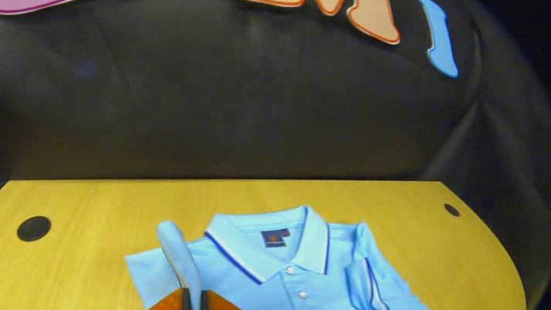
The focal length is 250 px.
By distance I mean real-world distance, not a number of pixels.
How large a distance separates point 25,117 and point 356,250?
0.518 meters

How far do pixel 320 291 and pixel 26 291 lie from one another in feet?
1.056

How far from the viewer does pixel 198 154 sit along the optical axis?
0.368 m

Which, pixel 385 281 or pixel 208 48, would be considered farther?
pixel 208 48

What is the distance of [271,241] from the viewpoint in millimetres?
290

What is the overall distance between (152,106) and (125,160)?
0.354 feet

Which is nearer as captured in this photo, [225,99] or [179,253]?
[179,253]

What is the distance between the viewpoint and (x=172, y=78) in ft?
0.973

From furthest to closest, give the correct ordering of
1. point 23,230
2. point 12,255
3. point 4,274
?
point 23,230 > point 12,255 > point 4,274

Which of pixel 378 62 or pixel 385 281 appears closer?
pixel 385 281

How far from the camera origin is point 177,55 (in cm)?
28.5

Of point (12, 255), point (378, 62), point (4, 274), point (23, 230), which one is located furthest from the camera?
point (378, 62)

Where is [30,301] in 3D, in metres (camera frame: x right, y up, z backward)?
(-0.224, -0.155, -0.103)

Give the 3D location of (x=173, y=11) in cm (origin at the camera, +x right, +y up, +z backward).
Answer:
(-10.8, 22.3, -25.5)

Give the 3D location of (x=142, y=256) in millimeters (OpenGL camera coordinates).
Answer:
(-137, -121, -212)

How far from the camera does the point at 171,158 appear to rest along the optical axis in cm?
35.4

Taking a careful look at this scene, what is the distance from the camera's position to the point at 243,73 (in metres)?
0.331

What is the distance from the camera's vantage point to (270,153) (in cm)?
41.1

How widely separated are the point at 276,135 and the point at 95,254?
0.323m

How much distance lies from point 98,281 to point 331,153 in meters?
0.427

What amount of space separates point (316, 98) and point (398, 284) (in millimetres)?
323

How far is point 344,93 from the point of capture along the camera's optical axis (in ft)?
1.322

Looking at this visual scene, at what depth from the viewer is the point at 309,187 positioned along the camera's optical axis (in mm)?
457
